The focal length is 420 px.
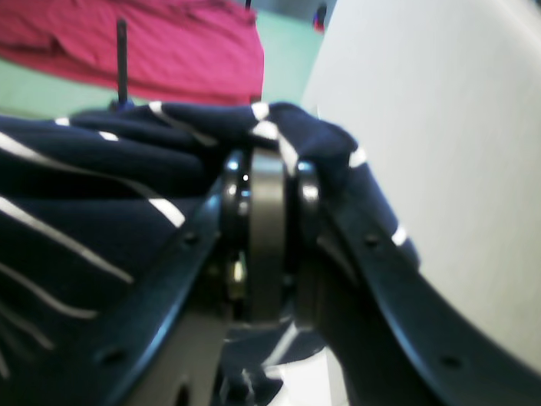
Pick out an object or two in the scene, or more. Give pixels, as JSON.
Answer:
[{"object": "red cloth", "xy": [111, 41]}]

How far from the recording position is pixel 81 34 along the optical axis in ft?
3.088

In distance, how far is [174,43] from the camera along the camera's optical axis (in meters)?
0.987

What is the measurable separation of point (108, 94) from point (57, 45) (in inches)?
6.81

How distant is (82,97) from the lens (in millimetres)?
833

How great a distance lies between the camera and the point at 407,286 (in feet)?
0.227

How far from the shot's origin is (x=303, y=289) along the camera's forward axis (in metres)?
0.099

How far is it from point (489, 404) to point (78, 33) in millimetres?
1077

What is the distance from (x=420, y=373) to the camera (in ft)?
0.177

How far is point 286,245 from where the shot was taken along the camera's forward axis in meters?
0.095

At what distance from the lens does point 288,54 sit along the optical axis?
1.072m

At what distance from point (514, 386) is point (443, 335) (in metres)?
0.011

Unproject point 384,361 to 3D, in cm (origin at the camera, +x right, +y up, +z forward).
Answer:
(1.8, -2.5, 6.5)

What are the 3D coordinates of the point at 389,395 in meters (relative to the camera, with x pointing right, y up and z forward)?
(0.018, -0.030, 0.064)

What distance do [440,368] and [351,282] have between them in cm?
2.5
